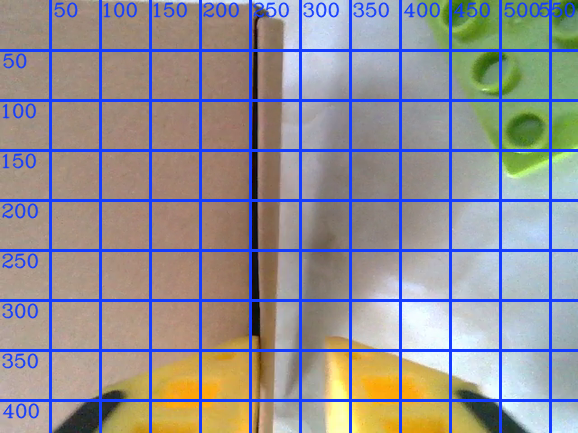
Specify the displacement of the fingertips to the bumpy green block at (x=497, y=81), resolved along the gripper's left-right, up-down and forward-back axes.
Right 1.9 inches, up 2.6 inches, forward 0.7 inches

